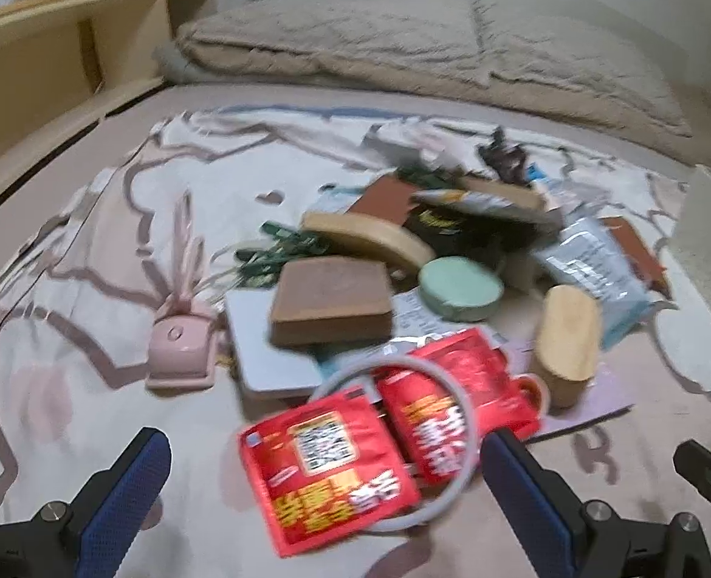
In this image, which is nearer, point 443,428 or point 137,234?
point 443,428

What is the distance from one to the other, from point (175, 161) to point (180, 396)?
11.50 inches

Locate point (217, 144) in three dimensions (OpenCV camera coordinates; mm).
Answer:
(-162, -178, 407)

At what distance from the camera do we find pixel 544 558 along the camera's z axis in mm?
61

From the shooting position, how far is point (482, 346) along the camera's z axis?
184 mm

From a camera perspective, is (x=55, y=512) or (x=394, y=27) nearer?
(x=55, y=512)

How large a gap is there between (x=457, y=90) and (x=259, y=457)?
2.701 ft

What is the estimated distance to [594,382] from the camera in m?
0.189

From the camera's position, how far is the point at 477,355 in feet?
0.584

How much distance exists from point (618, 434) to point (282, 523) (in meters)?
0.187

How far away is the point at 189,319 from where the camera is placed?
0.193 metres

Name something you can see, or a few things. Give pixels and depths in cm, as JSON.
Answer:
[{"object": "wooden oval box", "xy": [566, 341], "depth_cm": 18.3}, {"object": "blanket", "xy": [22, 395], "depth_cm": 14.2}]

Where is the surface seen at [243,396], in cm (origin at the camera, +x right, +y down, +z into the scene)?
(-5.7, 5.5, 17.9)

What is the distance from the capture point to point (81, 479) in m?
0.121

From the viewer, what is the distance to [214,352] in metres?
0.195

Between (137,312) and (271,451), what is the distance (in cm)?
12.8

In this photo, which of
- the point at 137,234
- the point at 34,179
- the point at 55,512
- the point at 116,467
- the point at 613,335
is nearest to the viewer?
the point at 55,512

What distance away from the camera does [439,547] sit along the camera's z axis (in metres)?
0.126
